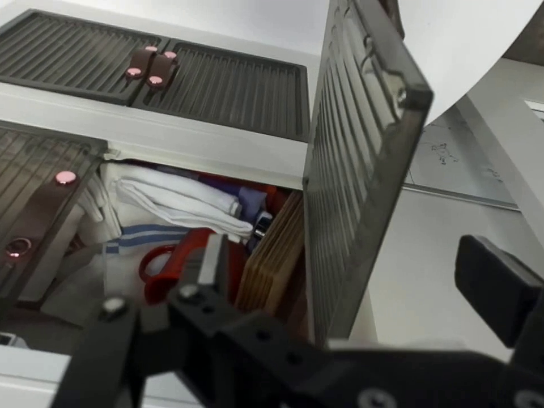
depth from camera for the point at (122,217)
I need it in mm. The camera is 402 millimeters from the point at (122,217).
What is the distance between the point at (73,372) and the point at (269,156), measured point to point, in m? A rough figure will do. Just about 0.33 meters.
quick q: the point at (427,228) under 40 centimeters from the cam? No
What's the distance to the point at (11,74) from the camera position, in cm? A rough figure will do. It's roughly 43 centimeters from the lens.
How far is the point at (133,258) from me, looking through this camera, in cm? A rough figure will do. Looks like 42 centimeters.
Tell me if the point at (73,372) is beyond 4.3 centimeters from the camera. Yes
